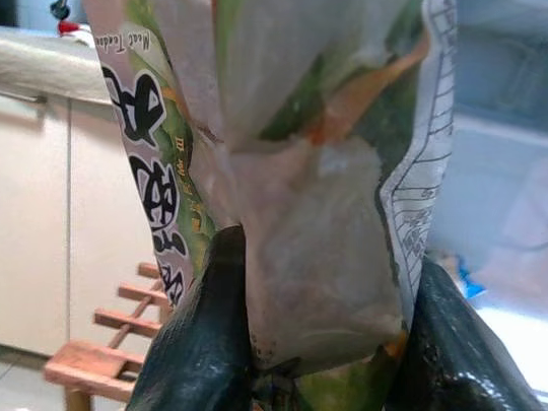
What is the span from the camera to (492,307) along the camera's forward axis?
1.399 ft

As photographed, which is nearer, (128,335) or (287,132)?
(287,132)

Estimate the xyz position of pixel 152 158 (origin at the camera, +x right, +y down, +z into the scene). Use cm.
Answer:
(-3.7, -1.4, 12.7)

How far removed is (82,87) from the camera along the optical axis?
73.1 cm

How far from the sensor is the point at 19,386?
39.64 inches

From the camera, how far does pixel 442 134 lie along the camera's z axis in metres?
0.06

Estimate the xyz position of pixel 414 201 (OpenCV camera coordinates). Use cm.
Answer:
(2.1, -0.1, 6.1)

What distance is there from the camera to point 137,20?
0.10 m

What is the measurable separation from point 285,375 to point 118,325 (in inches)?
14.30

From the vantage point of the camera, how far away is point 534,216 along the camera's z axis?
0.47 meters

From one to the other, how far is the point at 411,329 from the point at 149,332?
1.146 ft

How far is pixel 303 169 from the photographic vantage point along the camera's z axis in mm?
64

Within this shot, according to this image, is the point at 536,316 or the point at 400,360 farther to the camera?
the point at 536,316

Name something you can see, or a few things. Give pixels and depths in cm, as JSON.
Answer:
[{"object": "printed salad bag", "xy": [291, 175], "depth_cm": 6.4}]

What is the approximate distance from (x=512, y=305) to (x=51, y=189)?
82.8 cm

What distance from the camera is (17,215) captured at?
34.29 inches

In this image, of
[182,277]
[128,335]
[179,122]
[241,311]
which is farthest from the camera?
[128,335]

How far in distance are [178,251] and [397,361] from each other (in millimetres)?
94
